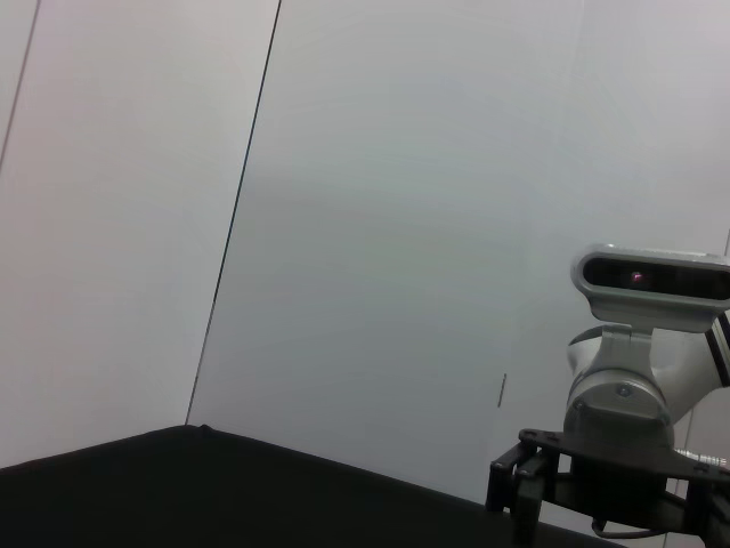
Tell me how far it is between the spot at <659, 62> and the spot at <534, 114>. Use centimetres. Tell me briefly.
About 16.5 cm.

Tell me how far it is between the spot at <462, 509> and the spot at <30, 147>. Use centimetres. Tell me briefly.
About 61.4 cm.

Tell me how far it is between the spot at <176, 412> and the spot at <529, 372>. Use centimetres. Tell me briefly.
About 46.4 cm.

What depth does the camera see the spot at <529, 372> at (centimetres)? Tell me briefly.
Maybe 87.1 cm.

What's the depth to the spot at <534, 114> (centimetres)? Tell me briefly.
About 91.3 cm from the camera.

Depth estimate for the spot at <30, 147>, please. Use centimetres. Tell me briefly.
Looks like 58.9 cm.

